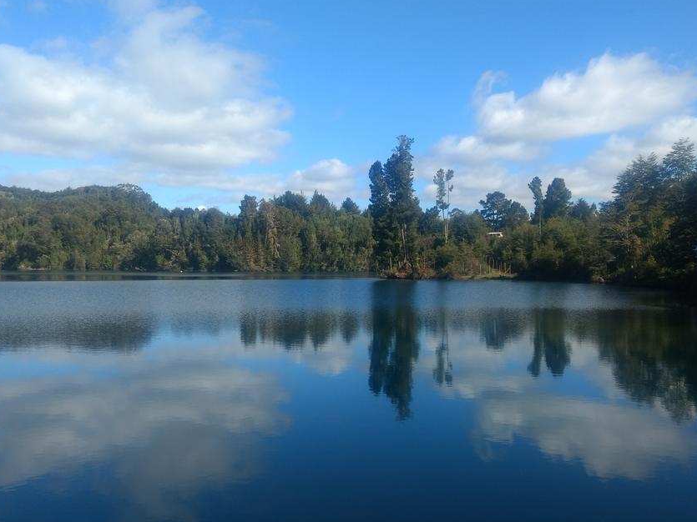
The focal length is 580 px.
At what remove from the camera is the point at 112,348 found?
18.4 m

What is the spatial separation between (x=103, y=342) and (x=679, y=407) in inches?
660

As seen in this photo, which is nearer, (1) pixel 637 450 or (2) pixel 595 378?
(1) pixel 637 450

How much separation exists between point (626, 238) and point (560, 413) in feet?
157

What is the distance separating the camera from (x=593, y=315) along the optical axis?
1059 inches

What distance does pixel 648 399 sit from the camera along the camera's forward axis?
11692 millimetres

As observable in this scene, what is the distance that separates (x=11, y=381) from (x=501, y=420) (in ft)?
36.2

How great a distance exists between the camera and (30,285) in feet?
164

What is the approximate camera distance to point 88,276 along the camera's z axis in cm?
7536

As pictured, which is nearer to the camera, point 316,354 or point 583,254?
point 316,354

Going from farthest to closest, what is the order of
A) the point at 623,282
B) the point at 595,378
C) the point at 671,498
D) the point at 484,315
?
the point at 623,282
the point at 484,315
the point at 595,378
the point at 671,498

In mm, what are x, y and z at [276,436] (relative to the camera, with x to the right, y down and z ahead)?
(-1151, 2838, 9413)

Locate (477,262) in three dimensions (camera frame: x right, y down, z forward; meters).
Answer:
(15.74, 0.18, 70.16)

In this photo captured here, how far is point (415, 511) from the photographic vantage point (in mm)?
6506

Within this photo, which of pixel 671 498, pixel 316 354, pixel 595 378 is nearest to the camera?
pixel 671 498

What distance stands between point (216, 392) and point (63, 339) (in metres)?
9.92

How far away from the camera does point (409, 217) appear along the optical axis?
6786 centimetres

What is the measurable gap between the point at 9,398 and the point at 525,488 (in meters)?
10.4

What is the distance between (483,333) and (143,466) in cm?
1556

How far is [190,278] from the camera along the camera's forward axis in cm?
7151

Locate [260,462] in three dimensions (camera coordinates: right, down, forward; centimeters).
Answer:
(-122, 283, 820)

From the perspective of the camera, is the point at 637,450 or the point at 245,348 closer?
the point at 637,450

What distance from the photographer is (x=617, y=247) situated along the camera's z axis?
2154 inches
